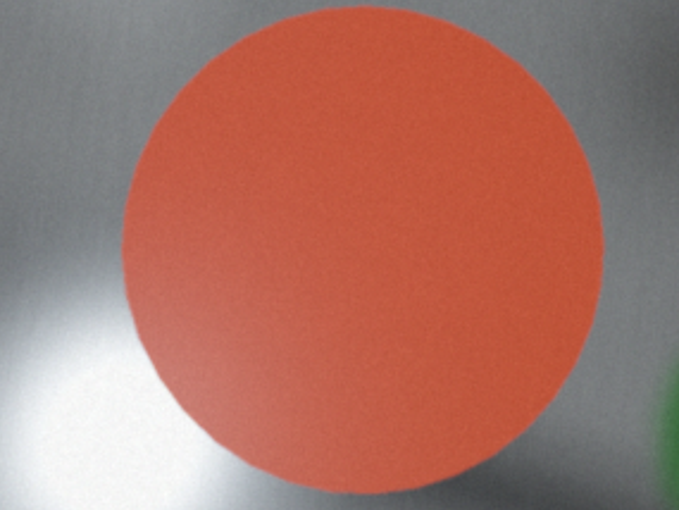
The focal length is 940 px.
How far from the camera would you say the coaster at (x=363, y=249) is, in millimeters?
172
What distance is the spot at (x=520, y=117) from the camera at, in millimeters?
174
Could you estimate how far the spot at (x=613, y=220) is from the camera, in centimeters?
18.1
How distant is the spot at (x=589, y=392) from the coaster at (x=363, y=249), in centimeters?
5.2
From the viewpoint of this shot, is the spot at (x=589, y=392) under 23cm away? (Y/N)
Y
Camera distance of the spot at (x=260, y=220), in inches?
6.7
